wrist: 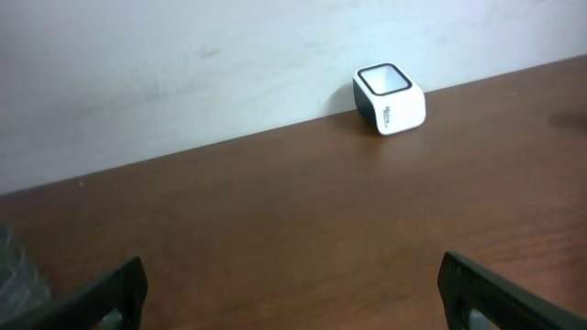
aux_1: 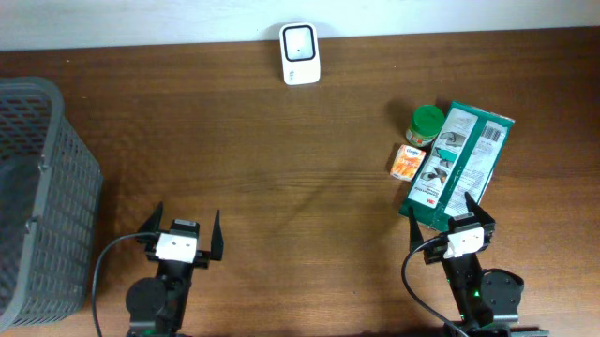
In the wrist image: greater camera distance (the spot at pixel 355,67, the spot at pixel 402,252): spot at pixel 355,67
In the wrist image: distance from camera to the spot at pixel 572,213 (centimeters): 29.9
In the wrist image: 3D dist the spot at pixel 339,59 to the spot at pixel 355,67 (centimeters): 3.7
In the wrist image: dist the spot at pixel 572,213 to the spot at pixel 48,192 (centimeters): 80.2
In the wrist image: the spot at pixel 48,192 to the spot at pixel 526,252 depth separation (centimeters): 29.4
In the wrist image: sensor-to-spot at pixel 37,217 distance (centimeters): 49.3
